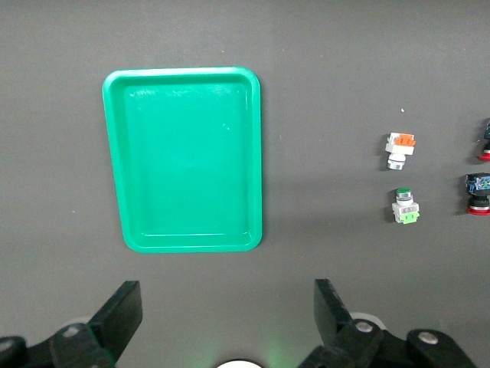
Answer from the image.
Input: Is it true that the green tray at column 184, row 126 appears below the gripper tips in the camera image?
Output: no
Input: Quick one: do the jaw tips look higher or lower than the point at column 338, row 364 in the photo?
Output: higher
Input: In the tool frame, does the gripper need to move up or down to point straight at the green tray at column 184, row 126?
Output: up
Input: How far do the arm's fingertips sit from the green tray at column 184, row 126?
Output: about 16.5 inches
